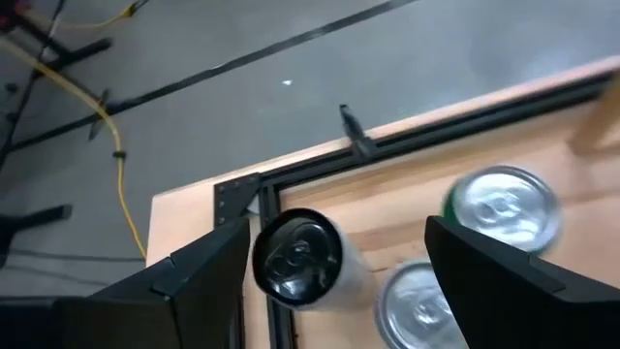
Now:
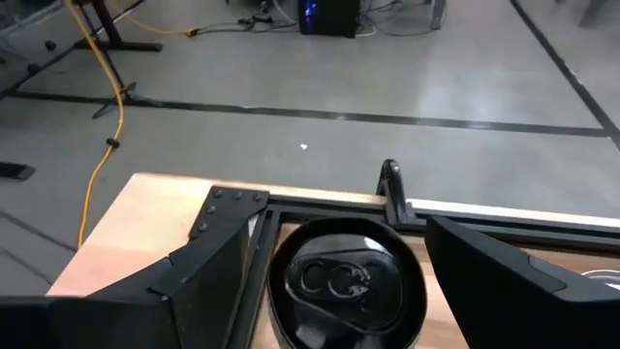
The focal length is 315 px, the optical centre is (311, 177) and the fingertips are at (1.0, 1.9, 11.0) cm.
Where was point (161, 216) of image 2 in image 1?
[188, 224]
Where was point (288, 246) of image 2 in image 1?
[259, 246]
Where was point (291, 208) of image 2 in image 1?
[280, 179]
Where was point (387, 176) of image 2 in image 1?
[346, 121]
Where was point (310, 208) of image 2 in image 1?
[294, 172]
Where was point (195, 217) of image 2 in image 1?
[213, 215]
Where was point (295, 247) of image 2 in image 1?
[264, 247]
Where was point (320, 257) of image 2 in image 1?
[278, 250]
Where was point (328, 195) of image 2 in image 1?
[307, 153]
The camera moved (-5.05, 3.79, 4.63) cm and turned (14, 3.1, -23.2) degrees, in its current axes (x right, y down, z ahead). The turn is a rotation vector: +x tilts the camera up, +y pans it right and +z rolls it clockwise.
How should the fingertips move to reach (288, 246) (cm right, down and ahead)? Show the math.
Match in image 1: (259, 246)
Lens distortion: small
Without the rotation = (259, 246) rotated by (-14, -3.1, 23.2) degrees = (195, 299)
Parallax in x = 195 - 288 = -93 px
Pixels from centre = 195 - 311 = -116 px
Depth = (focal length * move right - pixels from centre * move ahead) / parallax = (315 * (-5.05) - (-116) * 4.63) / (-93) = (-1590.75 - (-537.08)) / (-93) = -1053.67 / (-93) = 11.3 cm
Right of the camera = (x - centre x) * depth / focal length = (288 - 311) * 11.3 / 315 = -0.8 cm
Down from the camera = (y - centre y) * depth / focal length = (246 - 177) * 11.3 / 315 = 2.5 cm
Offset = (right, down, depth) - fingertips = (-0.8, 2.5, 11.3) - (1.0, 1.9, 11.0) = (-1.8, 0.6, 0.3) cm
Between the fingers? yes
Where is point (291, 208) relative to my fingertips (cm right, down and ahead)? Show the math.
Match in image 1: (280, 179)
Lens distortion: small
Without the rotation = (280, 179) rotated by (-14, -3.1, 23.2) degrees = (248, 239)
Parallax in x = 248 - 291 = -43 px
Pixels from centre = 248 - 311 = -63 px
Depth = (focal length * move right - pixels from centre * move ahead) / parallax = (315 * (-5.05) - (-63) * 4.63) / (-43) = (-1590.75 - (-291.69)) / (-43) = -1299.06 / (-43) = 30.2 cm
Right of the camera = (x - centre x) * depth / focal length = (291 - 311) * 30.2 / 315 = -1.9 cm
Down from the camera = (y - centre y) * depth / focal length = (208 - 177) * 30.2 / 315 = 3.0 cm
Offset = (right, down, depth) - fingertips = (-1.9, 3.0, 30.2) - (1.0, 1.9, 11.0) = (-2.9, 1.1, 19.2) cm
Between the fingers? no
